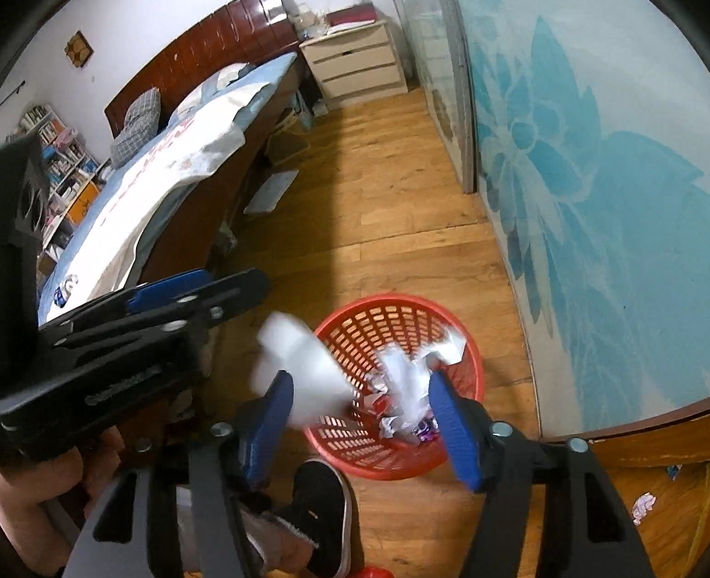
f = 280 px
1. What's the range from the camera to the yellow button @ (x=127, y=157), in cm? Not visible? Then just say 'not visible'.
not visible
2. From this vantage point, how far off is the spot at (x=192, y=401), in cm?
68.8 cm.
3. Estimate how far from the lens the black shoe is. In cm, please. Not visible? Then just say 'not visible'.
41.3 cm.
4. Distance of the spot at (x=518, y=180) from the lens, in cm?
45.4 cm.
